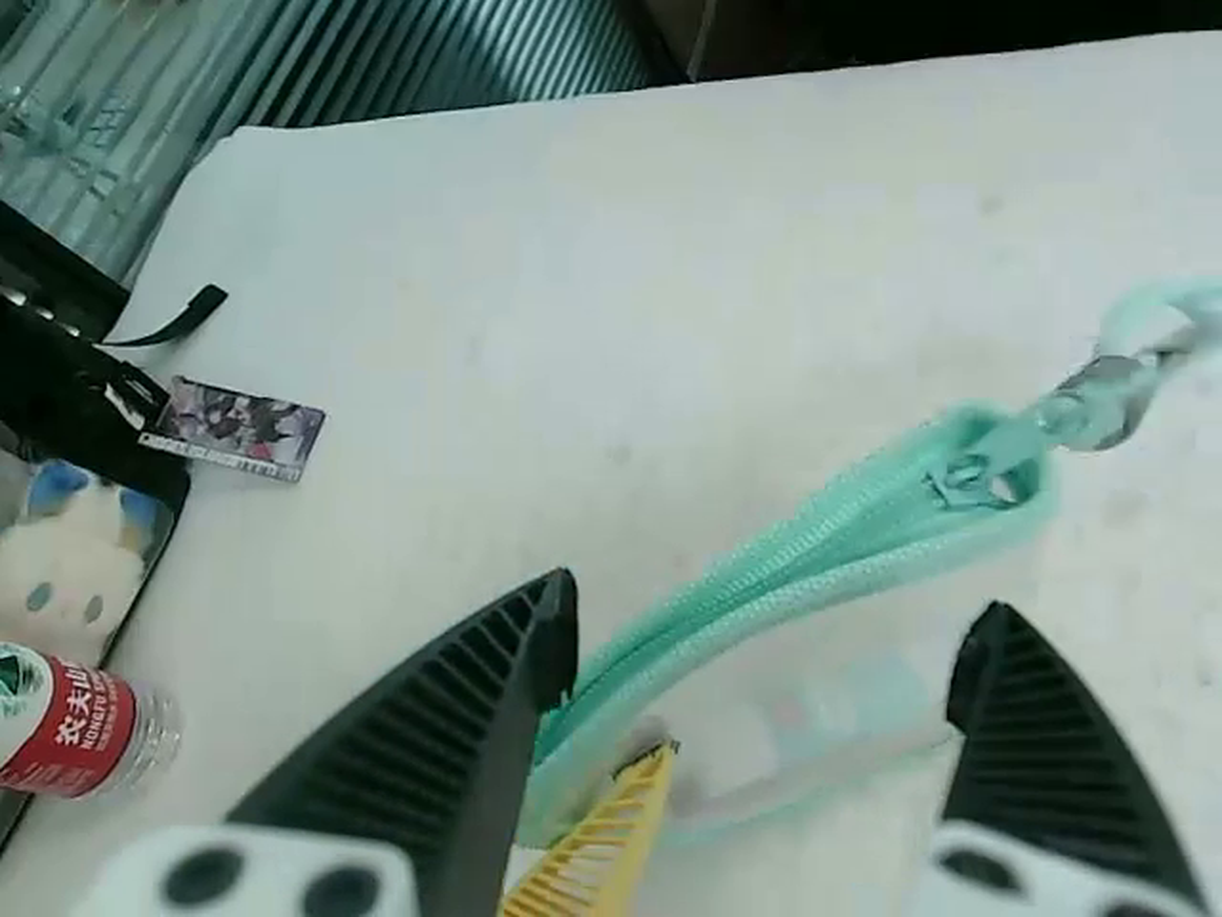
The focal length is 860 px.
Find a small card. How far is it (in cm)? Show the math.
Pixel: (237, 423)
Opposite edges: (223, 464), (241, 392)
Size in pixels = √((241 - 223)² + (464 - 392)²) = 74 px
True size ≈ 4.9 cm
Distance from the camera = focal length × true size / size in pixels = 860 × 4.9 / 74 = 56.9 cm
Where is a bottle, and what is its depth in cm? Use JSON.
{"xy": [77, 728], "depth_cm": 42.3}
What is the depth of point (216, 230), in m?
0.673
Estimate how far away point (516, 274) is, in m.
0.526
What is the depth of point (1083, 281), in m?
0.398
